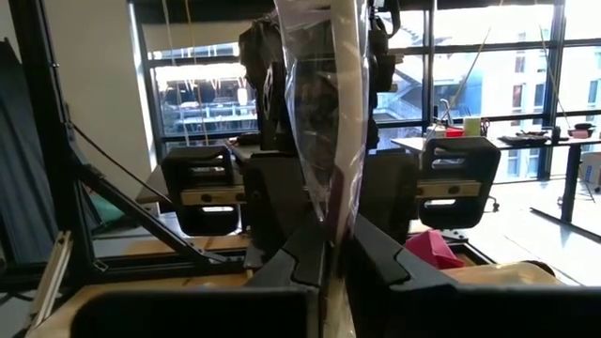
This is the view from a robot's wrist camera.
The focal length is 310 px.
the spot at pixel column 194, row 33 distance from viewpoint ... 3.1 metres
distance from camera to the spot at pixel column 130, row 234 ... 3.1 metres
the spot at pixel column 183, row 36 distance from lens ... 3.1 metres
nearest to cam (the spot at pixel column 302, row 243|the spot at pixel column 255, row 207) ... The spot at pixel column 302, row 243
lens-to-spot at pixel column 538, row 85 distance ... 3.4 metres
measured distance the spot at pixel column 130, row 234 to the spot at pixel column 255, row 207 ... 3.5 metres
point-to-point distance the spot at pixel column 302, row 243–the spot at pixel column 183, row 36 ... 3.5 metres
